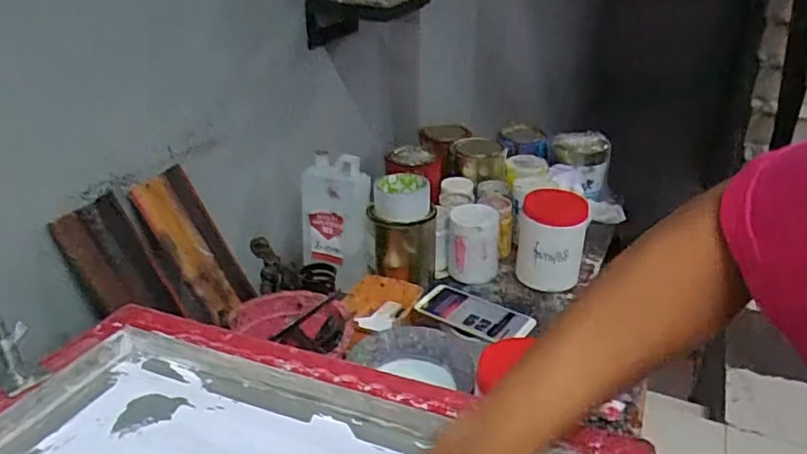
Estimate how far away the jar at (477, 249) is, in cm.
100.0
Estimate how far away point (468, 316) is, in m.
0.834
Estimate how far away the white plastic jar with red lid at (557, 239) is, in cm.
98.4
